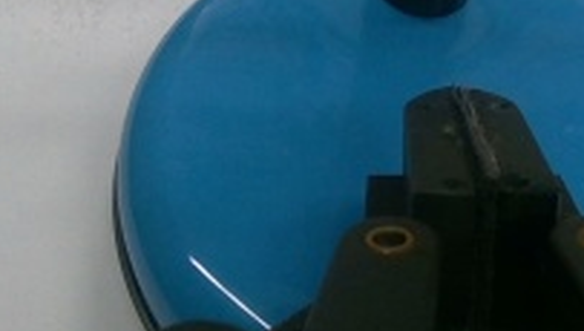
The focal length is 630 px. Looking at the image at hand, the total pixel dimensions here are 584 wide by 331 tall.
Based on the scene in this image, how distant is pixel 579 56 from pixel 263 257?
3.51 inches

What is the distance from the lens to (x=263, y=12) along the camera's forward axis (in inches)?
5.70

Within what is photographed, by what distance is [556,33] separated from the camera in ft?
0.47

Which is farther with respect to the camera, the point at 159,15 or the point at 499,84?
the point at 159,15

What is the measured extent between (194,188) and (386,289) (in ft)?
0.21

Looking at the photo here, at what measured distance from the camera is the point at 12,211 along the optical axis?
0.474 feet

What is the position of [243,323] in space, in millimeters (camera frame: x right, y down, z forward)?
(-8, 26, 108)

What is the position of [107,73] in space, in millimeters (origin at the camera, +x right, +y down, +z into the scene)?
(-46, -24, 167)

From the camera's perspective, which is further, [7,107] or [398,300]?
[7,107]

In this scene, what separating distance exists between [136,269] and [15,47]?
3.19 inches

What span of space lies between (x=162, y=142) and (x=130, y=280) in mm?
29

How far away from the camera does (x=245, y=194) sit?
0.12 m

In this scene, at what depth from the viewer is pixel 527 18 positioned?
14.7 cm

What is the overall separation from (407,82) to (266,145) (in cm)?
3.4

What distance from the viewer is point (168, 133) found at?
12.7 centimetres

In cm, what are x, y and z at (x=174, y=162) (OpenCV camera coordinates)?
(-2.2, -0.1, 12.4)

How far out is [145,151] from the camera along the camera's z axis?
12.7 centimetres

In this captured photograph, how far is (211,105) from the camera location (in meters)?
0.13

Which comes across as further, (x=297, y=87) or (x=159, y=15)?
(x=159, y=15)

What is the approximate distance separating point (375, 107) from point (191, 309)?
0.05m

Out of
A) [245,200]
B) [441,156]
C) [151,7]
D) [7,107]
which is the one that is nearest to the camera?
[441,156]

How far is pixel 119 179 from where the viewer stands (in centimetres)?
13.0

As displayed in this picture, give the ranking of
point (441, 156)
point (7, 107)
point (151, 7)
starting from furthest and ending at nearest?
point (151, 7)
point (7, 107)
point (441, 156)
